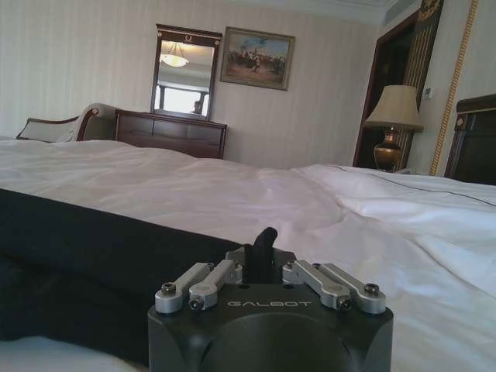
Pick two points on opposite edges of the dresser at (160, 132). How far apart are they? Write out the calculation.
True size ≈ 114.0 cm
Edge pixels: (116, 125), (225, 143)
Size in the image = √((225 - 116)² + (143 - 125)²) = 110 px
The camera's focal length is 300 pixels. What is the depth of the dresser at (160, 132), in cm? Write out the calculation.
Depth = focal length × true size / size in the image = 300 × 114.0 / 110 = 310.9 cm
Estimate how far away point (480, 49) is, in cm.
188.5
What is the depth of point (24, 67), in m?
3.465
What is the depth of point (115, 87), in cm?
352.8
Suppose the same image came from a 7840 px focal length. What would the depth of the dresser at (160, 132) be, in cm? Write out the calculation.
Depth = focal length × true size / size in the image = 7840 × 114.0 / 110 = 8125.1 cm
